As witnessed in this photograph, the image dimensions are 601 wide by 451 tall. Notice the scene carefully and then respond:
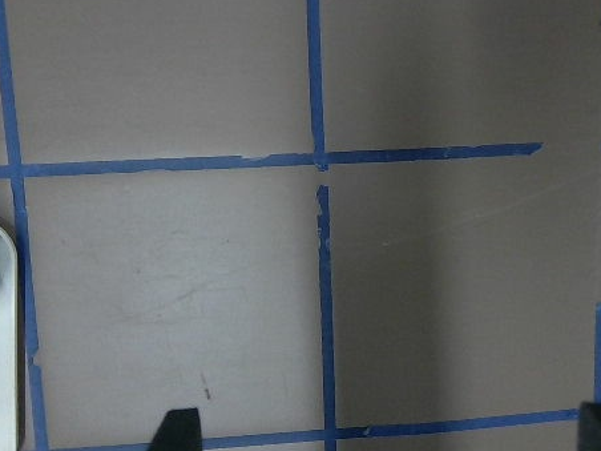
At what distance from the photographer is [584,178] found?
51.2 centimetres

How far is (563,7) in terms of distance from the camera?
48.7 cm

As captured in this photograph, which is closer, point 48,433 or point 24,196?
point 24,196

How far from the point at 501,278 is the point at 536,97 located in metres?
0.156

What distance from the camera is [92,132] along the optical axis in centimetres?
49.7

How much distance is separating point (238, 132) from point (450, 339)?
25.3 centimetres

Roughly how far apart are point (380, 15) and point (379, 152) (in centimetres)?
11.0

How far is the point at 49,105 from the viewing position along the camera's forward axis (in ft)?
1.618

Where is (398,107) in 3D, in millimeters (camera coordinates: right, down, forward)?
(80, -97, 498)

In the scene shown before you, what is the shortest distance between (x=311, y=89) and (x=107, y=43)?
0.163m

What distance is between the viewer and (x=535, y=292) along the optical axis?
0.528 metres

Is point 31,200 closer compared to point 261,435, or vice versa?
point 31,200

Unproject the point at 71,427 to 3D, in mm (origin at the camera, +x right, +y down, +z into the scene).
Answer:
(-192, 169, 539)

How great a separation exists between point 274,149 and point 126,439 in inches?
10.88

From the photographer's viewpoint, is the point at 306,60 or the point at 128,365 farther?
the point at 128,365

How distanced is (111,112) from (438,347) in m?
0.335

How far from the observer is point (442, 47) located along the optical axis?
49.1 cm

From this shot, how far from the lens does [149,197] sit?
50.7cm

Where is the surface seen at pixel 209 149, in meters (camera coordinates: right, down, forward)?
(-0.073, -0.061, 0.502)

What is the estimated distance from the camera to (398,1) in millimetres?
484

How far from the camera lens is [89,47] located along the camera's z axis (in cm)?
48.6
